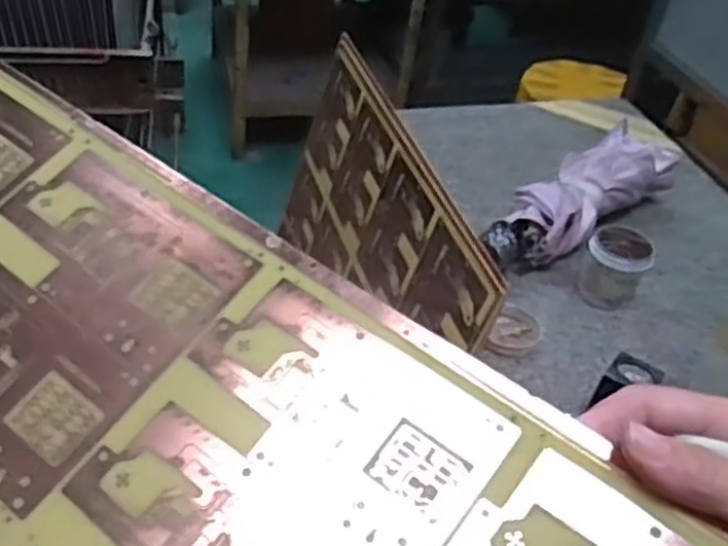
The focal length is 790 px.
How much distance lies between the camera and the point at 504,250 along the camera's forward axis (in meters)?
0.778

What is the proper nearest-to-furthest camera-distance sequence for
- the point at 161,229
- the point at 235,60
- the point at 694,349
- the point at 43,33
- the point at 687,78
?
the point at 161,229 < the point at 694,349 < the point at 43,33 < the point at 687,78 < the point at 235,60

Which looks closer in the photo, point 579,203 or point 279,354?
point 279,354

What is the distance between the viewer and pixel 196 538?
0.908 feet

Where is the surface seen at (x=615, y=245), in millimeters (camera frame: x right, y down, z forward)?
(232, -25, 772)

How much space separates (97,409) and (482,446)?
5.87 inches

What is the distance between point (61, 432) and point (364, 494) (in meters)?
0.121

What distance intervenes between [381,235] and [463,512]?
1.891 feet

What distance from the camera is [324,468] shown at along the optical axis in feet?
0.944

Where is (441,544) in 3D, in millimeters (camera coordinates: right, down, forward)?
(26, 94, 274)

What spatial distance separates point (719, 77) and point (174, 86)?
118.5 cm

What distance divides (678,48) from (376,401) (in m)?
0.929

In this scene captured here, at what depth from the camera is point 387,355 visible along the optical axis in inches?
12.22

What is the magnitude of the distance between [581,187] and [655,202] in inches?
5.37

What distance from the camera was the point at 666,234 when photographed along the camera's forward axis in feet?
2.949

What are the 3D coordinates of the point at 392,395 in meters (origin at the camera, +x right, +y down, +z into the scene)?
(0.010, 0.047, 0.302)

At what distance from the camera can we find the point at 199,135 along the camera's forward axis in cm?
175.7

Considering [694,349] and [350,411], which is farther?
[694,349]

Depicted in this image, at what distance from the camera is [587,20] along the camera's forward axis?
2282 millimetres

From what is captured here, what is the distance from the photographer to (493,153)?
0.973 meters

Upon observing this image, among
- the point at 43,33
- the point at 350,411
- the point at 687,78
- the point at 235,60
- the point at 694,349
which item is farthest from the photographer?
the point at 235,60

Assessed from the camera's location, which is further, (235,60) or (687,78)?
(235,60)

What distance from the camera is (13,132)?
1.237ft
